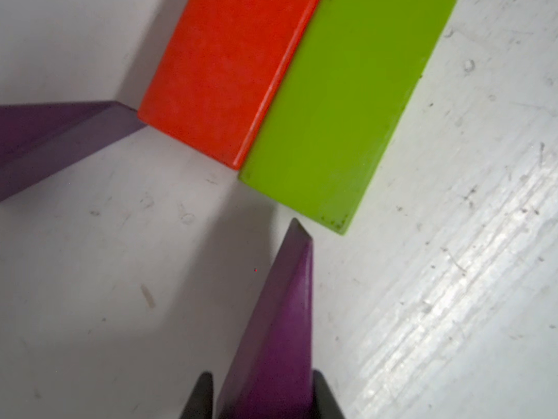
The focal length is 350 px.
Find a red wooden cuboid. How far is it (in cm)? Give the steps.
Pixel: (236, 31)
Endpoints: (187, 3), (294, 53)
Span in the image = sqrt((294 - 187)**2 + (53 - 3)**2) = 118 px
Physical span ~ 2.9 cm
Distance from the camera = focal length * physical span / span in the image = 350 * 2.9 / 118 = 8.6 cm
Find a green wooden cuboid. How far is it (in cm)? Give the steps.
Pixel: (344, 83)
Endpoints: (292, 61), (402, 113)
Span in the image = sqrt((402 - 292)**2 + (113 - 61)**2) = 122 px
Physical span ~ 2.9 cm
Distance from the camera = focal length * physical span / span in the image = 350 * 2.9 / 122 = 8.3 cm
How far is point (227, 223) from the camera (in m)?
0.115
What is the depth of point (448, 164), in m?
0.110
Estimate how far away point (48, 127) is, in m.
0.090
